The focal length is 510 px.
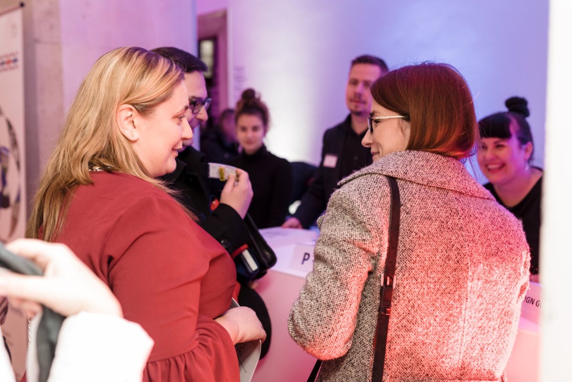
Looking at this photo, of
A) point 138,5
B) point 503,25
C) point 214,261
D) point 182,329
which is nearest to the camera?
point 182,329

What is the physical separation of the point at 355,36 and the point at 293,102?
3.86 feet

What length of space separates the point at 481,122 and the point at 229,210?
1429mm

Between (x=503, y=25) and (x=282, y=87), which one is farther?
(x=282, y=87)

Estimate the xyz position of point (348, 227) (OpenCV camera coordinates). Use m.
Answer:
(0.14, 0.08, 1.15)

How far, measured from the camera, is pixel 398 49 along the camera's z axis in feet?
16.6

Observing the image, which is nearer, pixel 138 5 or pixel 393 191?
pixel 393 191

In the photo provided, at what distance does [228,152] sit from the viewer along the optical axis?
16.8 ft

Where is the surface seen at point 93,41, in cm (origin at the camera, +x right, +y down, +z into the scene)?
(-110, -86, 293)

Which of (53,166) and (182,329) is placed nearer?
(182,329)

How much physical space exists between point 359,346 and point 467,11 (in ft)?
13.4

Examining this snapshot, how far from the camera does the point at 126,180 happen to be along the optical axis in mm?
1146

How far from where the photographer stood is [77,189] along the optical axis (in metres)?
1.16

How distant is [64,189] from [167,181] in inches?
24.9

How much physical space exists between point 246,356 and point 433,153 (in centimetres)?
77

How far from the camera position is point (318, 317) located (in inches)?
46.3

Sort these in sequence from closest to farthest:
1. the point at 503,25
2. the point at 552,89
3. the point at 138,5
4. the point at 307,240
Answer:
the point at 552,89 < the point at 307,240 < the point at 138,5 < the point at 503,25

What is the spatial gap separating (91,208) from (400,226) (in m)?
0.68

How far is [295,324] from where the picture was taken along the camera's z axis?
1.23 m

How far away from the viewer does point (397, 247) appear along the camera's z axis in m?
1.14

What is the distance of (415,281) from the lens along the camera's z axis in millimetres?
1143

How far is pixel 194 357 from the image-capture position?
1068 millimetres

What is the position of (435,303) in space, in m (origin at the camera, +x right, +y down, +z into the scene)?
(0.34, 0.25, 1.15)
